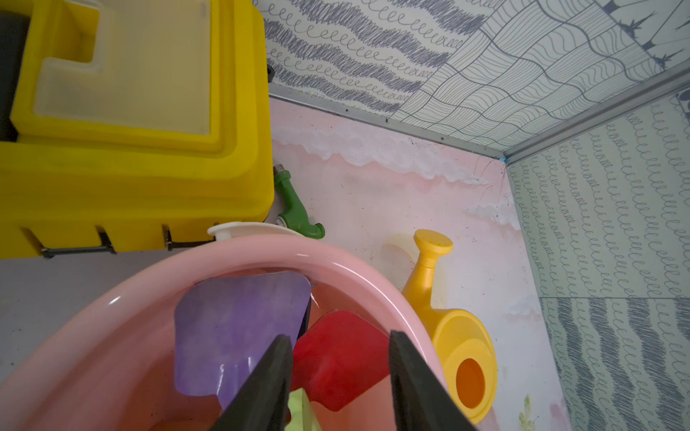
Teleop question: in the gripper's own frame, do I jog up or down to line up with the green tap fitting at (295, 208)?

To aim directly at the green tap fitting at (295, 208), the end effector must shift, in its own frame, down.

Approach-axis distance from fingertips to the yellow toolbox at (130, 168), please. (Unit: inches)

1.8 inches from the fingertips.

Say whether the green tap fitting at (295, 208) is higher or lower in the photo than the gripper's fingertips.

In the photo, the green tap fitting at (295, 208) appears higher than the gripper's fingertips.

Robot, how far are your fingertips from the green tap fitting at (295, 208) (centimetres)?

Around 22.8 centimetres to the green tap fitting at (295, 208).

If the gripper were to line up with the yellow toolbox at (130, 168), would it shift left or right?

Pretty sure it's left.

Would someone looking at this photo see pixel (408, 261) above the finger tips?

Yes.

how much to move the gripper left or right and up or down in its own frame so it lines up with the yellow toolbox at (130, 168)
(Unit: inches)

The sideways and vertical offset from the gripper's axis to the yellow toolbox at (130, 168) is 3.8 inches to the left and 2.1 inches up.

